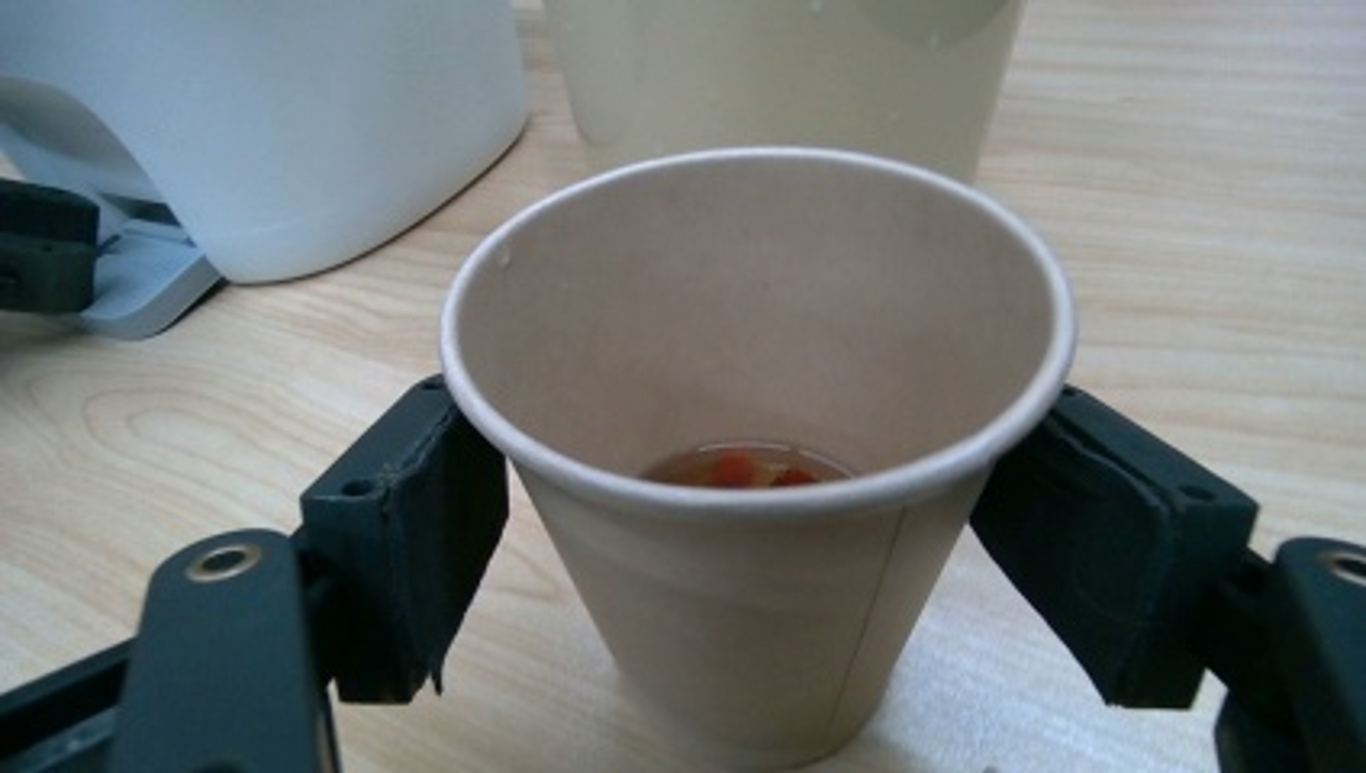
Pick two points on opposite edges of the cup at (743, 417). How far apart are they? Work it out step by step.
Real size ≈ 6.3 cm
Opposite edges: (469, 259), (955, 539)
Size in the image = sqrt((955 - 469)^2 + (539 - 259)^2) = 561 px
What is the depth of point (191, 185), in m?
0.219
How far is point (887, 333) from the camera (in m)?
0.102
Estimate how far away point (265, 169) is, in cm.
22.2
